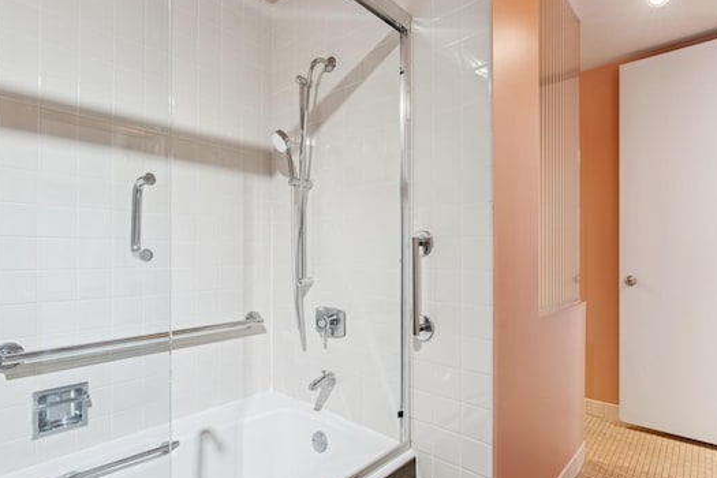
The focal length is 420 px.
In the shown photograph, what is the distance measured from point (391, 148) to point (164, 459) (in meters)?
1.36

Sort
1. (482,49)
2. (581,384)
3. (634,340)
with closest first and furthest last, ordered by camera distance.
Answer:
(482,49) → (581,384) → (634,340)

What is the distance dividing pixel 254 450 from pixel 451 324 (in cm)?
105

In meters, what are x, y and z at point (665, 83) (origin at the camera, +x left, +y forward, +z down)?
(-1.92, 2.61, -0.97)

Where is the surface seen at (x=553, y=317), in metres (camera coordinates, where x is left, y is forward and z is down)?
(-0.89, 1.87, 0.36)

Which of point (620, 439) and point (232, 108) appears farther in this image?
point (620, 439)

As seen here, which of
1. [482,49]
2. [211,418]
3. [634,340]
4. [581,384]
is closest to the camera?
[482,49]

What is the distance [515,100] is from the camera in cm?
149

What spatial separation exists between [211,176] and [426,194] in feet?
3.26

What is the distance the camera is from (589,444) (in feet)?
8.19

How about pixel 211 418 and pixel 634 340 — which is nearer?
pixel 211 418

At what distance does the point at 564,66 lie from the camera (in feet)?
7.31

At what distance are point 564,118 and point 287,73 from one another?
1.47 m

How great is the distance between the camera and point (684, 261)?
2.50 meters

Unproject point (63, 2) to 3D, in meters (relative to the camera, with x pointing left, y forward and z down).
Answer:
(0.98, 1.43, -0.79)

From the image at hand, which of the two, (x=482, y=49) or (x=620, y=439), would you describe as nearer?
(x=482, y=49)

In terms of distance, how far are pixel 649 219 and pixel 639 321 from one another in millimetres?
663

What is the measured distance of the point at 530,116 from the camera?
1625mm

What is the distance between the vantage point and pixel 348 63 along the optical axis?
177 cm

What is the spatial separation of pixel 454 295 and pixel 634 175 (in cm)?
204

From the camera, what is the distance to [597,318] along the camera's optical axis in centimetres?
292

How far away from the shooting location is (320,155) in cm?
187

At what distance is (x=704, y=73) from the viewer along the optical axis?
2.48 metres
